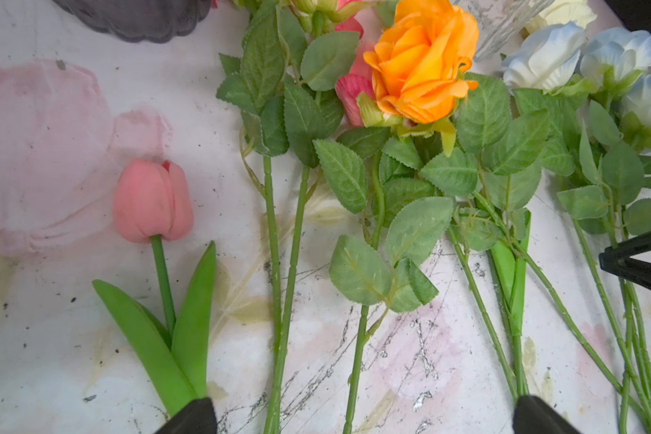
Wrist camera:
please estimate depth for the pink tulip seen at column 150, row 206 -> It's 16.4 cm away.
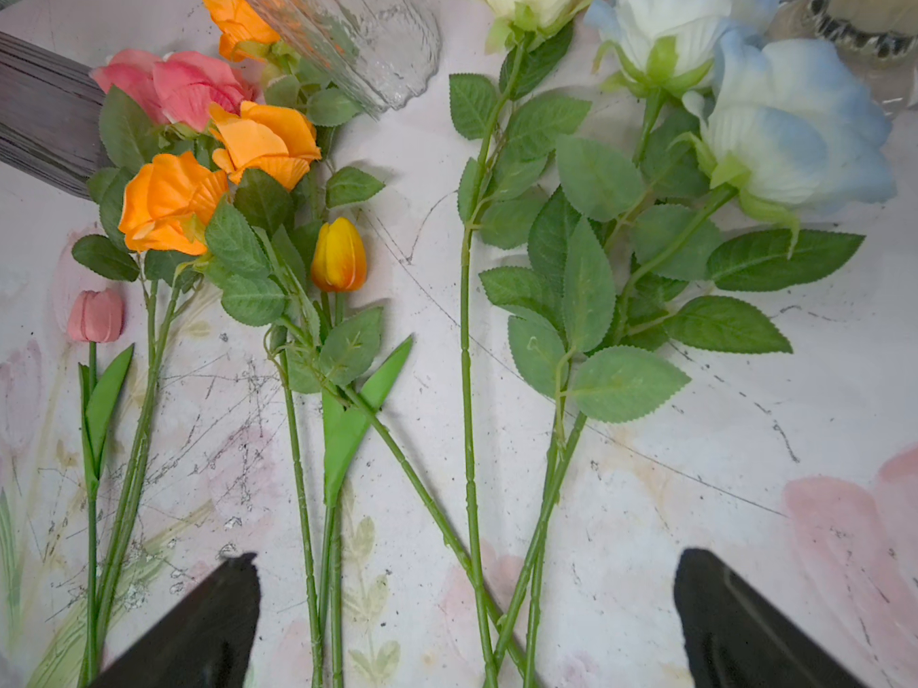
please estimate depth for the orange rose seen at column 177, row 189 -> It's 28.2 cm away.
